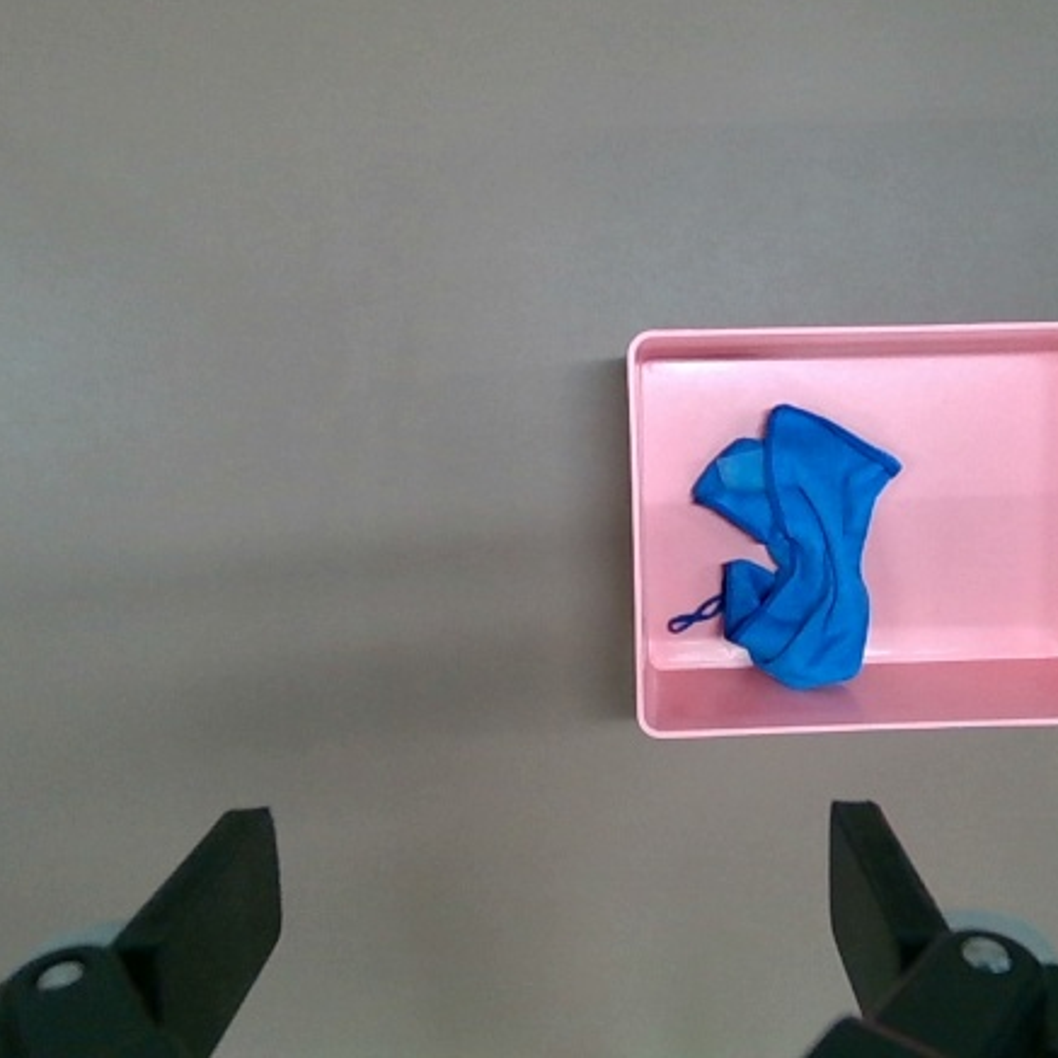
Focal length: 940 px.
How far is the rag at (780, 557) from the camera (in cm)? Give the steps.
True size: about 17.4 cm
Edges: (760, 670), (808, 413)
Apparent size = sqrt((808 - 760)^2 + (670 - 413)^2) = 261 px
Depth = focal length * true size / apparent size = 940 * 17.4 / 261 = 62.7 cm
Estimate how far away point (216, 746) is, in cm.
66.0
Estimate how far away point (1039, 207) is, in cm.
62.5
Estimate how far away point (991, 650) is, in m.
0.66
